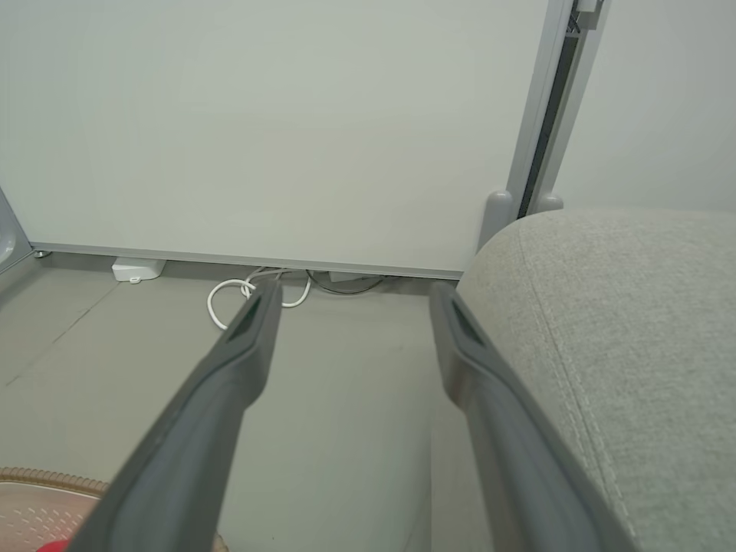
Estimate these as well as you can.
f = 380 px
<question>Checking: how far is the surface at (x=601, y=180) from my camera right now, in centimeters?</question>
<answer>approx. 58.4 cm</answer>
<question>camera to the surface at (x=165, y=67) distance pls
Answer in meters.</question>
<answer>approx. 0.541 m</answer>
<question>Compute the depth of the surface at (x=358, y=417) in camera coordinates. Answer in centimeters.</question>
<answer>approx. 54.6 cm</answer>
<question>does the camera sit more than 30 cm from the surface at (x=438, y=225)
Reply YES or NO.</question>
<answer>YES</answer>
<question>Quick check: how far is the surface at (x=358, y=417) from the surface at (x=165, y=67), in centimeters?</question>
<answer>approx. 59.4 cm</answer>
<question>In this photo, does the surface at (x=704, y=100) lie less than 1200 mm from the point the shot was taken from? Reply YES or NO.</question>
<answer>YES</answer>
